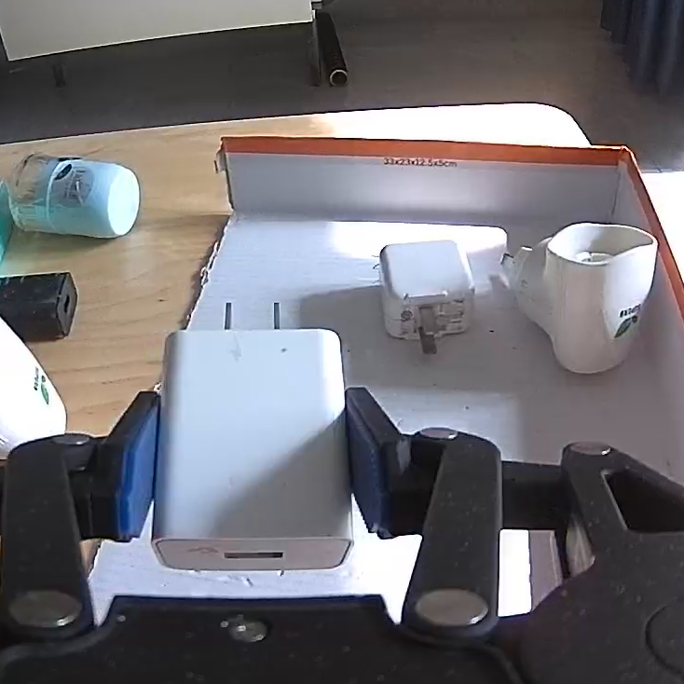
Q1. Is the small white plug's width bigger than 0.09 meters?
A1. no

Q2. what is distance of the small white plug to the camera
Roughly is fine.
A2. 0.29 meters

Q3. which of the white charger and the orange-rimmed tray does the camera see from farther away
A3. the orange-rimmed tray

